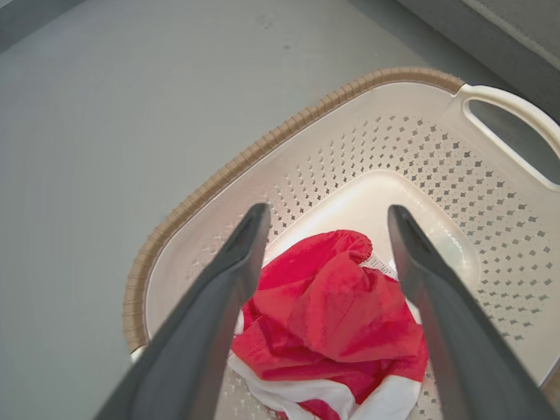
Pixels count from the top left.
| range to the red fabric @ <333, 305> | 239 millimeters. |
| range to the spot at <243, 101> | 416 millimeters. |
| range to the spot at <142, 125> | 424 millimeters. |
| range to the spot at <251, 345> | 232 millimeters. |
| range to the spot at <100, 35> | 485 millimeters. |
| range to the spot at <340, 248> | 291 millimeters. |
